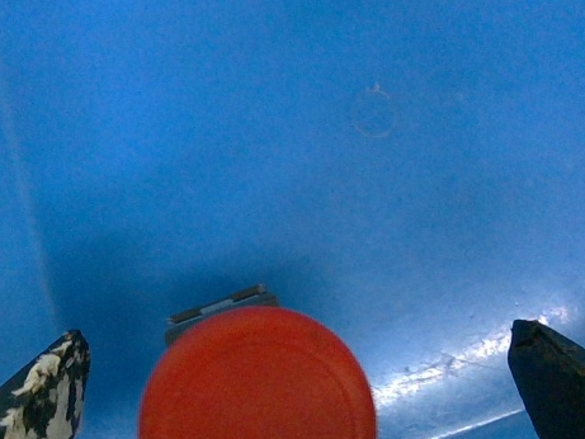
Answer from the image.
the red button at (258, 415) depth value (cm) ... 7.7
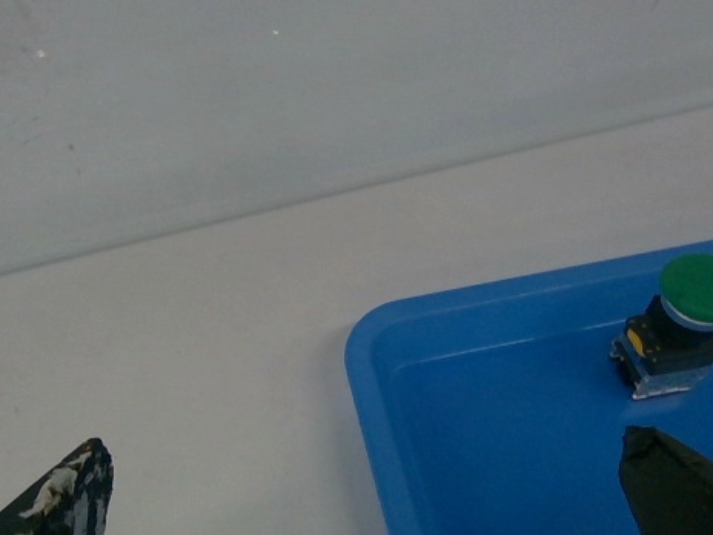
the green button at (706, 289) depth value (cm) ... 27.6
